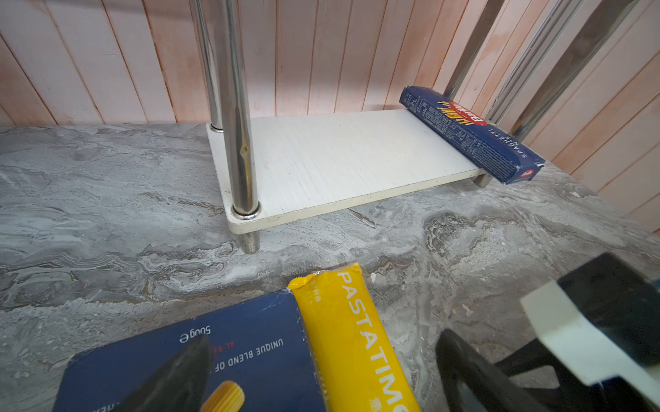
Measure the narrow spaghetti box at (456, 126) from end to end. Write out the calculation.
True span ≈ 27.4 cm
Opposite edges: (403, 90), (532, 177)
Span in the image = √((532 - 403)² + (177 - 90)²) = 156 px
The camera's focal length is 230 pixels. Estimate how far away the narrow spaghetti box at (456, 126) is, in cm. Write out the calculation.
Depth = focal length · true span / span in the image = 230 · 27.4 / 156 = 40.4 cm
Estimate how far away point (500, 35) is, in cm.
59.5
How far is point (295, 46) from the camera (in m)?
0.458
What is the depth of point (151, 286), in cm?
24.1
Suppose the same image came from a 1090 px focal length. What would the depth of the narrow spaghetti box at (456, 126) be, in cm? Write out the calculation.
Depth = focal length · true span / span in the image = 1090 · 27.4 / 156 = 191.4 cm
